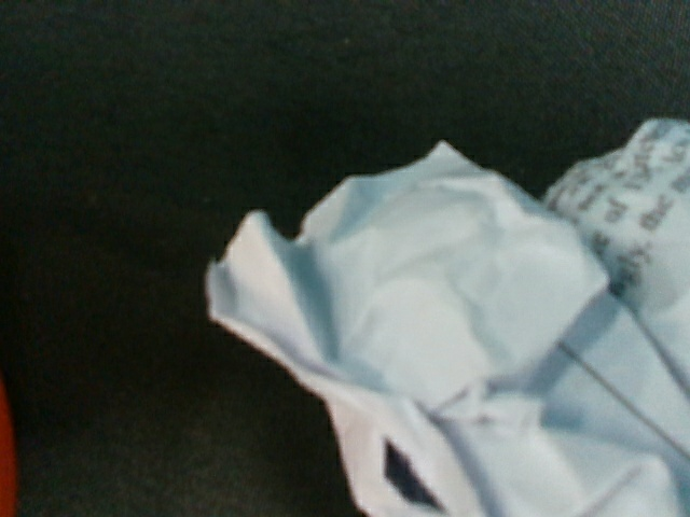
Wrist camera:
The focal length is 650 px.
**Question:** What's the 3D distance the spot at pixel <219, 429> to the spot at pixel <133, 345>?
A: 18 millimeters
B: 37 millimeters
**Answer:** A

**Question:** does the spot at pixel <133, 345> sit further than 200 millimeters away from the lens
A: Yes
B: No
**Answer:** B

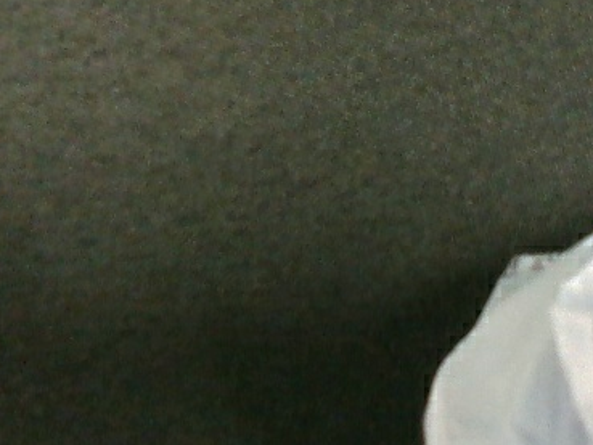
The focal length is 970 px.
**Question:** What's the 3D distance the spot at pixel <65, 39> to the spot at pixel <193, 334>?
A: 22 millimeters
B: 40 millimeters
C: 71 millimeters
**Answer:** B

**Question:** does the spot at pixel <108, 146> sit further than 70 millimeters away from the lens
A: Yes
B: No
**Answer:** A

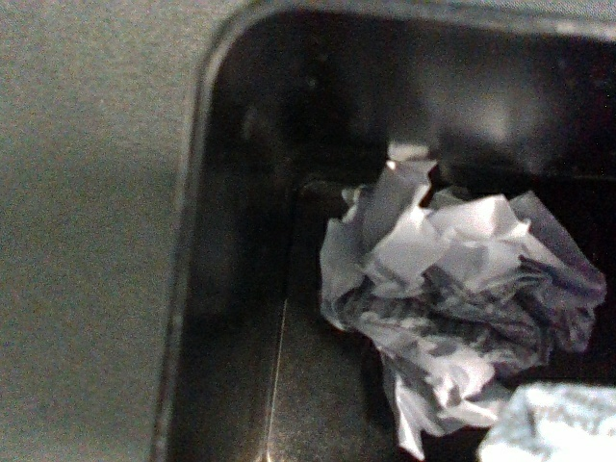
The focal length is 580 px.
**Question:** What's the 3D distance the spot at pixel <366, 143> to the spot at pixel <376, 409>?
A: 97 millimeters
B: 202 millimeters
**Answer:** A

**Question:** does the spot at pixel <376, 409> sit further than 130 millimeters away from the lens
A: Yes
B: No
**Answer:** A

